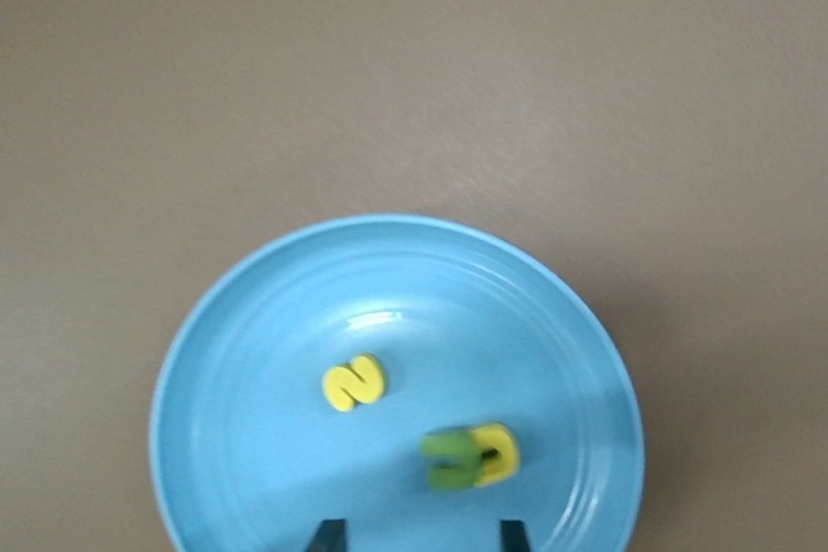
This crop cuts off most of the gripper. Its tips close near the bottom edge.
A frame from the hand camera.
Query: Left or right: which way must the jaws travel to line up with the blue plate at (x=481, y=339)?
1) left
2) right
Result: 2
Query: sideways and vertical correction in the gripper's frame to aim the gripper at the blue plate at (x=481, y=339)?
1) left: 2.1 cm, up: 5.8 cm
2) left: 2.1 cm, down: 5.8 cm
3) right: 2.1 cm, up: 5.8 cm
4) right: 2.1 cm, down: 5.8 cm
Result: 3
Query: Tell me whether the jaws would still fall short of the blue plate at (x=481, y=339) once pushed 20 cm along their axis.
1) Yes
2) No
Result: 2
